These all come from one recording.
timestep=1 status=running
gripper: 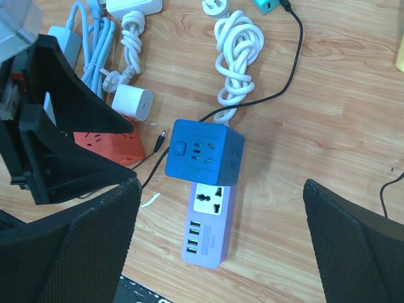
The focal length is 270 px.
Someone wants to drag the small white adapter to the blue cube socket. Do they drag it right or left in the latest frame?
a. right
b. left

a. right

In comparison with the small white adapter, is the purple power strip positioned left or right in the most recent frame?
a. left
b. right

b. right

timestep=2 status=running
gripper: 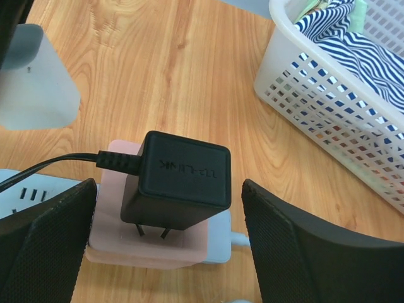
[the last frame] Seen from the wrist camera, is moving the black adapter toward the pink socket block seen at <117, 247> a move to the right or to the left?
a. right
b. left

b. left

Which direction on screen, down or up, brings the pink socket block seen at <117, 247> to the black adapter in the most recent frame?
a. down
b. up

b. up

